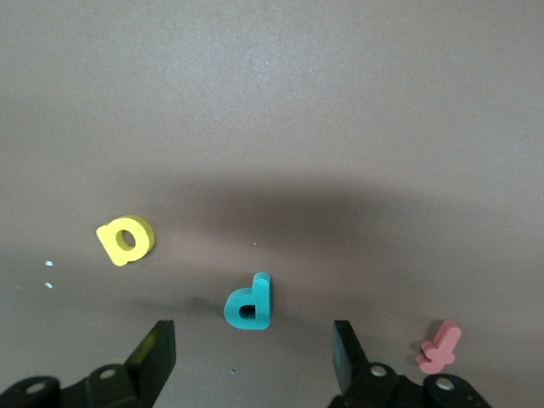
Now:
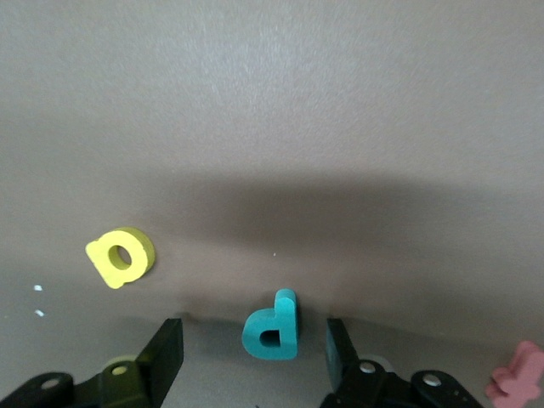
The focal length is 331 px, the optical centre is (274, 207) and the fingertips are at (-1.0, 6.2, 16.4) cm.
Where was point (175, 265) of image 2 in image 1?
[171, 249]
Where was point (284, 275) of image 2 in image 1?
[261, 261]
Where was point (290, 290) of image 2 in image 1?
[266, 273]
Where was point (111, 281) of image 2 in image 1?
[116, 260]
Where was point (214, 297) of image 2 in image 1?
[202, 276]
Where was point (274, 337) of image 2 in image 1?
[251, 311]
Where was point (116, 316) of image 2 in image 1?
[117, 290]
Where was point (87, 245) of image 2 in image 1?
[98, 228]
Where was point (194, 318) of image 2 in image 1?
[184, 293]
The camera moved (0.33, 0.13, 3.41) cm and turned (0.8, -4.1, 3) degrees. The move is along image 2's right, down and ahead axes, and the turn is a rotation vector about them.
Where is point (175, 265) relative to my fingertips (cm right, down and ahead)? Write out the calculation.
Same point in image 1: (171, 249)
Lens distortion: small
With the camera's turn undone = (171, 249) rotated by (-0.8, 4.1, -3) degrees = (199, 257)
Shift in x = 199 − 175 = 24 px
Pixels from centre = 199 − 274 = -75 px
Depth = (focal length × move right − pixels from centre × move ahead) / shift = (331 × 0.33 − (-75) × 3.41) / 24 = (109.23 − (-255.75)) / 24 = 364.98 / 24 = 15.2 cm
Right of the camera = (x − centre x) × depth / focal length = (175 − 274) × 15.2 / 331 = -4.5 cm
Down from the camera = (y − centre y) × depth / focal length = (265 − 207) × 15.2 / 331 = 2.7 cm
Offset = (right, down, depth) − fingertips = (-4.5, 2.7, 15.2) − (-1.0, 6.2, 16.4) = (-3.5, -3.5, -1.2) cm
Between the fingers? no
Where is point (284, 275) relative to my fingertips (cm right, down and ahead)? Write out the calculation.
Same point in image 1: (261, 261)
Lens distortion: small
With the camera's turn undone = (261, 261) rotated by (-0.8, 4.1, -3) degrees = (288, 266)
Shift in y = 266 − 275 = -9 px, too small to triangulate
Depth ≈ 15.1 cm
Right of the camera = (x − centre x) × depth / focal length = (284 − 274) × 15.1 / 331 = 0.5 cm
Down from the camera = (y − centre y) × depth / focal length = (275 − 207) × 15.1 / 331 = 3.1 cm
Offset = (right, down, depth) − fingertips = (0.5, 3.1, 15.1) − (-1.0, 6.2, 16.4) = (1.5, -3.1, -1.3) cm
Between the fingers? no
